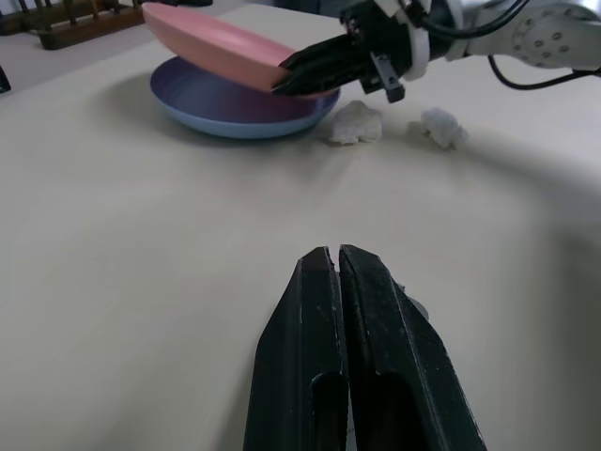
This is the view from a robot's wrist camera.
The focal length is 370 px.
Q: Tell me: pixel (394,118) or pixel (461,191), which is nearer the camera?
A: Pixel (461,191) is nearer the lens.
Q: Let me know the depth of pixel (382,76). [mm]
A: It's roughly 276 millimeters from the lens.
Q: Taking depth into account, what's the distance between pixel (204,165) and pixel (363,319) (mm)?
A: It comes to 271 millimeters.
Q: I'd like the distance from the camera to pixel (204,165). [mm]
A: That's 310 millimeters.
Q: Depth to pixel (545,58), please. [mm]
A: The camera is 285 millimeters from pixel (545,58).
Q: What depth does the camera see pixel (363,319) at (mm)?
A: Maybe 65 millimeters.
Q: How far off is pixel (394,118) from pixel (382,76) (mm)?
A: About 116 millimeters, straight-line.
